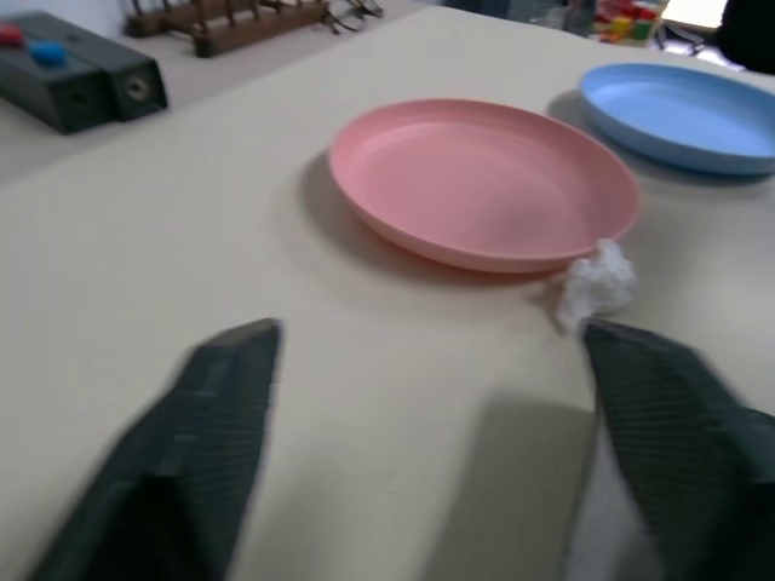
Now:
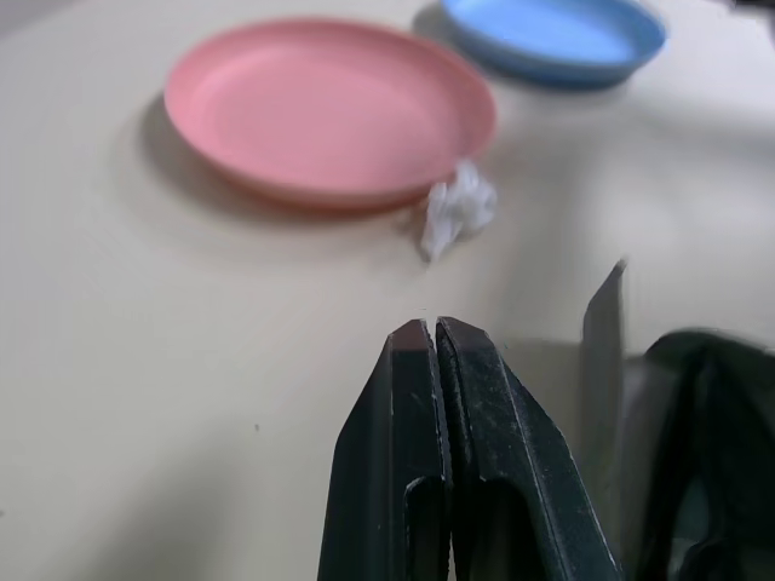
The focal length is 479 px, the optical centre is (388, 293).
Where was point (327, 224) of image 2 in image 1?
[463, 286]
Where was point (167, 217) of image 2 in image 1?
[319, 261]
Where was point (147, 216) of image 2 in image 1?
[302, 258]
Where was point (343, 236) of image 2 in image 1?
[478, 299]
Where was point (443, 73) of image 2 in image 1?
[583, 155]
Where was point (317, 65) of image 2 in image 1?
[461, 140]
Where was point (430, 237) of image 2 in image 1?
[566, 310]
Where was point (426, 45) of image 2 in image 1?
[568, 129]
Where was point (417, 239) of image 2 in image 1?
[550, 311]
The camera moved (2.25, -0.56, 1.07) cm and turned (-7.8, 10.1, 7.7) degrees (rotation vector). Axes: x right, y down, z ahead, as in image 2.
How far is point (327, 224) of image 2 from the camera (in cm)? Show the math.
Same point in image 1: (463, 286)
Lens distortion: small
With the camera's turn undone = (463, 286) rotated by (7.8, -10.1, -7.7) degrees = (372, 216)
Disparity in x = 372 - 327 = 45 px
Pixels from centre = 372 - 388 = -16 px
Depth = (focal length × move right - pixels from centre × move ahead) / disparity = (479 × 2.25 - (-16) × 1.07) / 45 = (1077.75 - (-17.12)) / 45 = 1094.87 / 45 = 24.3 cm
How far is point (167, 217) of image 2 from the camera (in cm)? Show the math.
Same point in image 1: (319, 261)
Lens distortion: small
With the camera's turn undone = (319, 261) rotated by (7.8, -10.1, -7.7) degrees = (219, 208)
Disparity in x = 219 - 167 = 52 px
Pixels from centre = 219 - 388 = -169 px
Depth = (focal length × move right - pixels from centre × move ahead) / disparity = (479 × 2.25 - (-169) × 1.07) / 52 = (1077.75 - (-180.83)) / 52 = 1258.58 / 52 = 24.2 cm
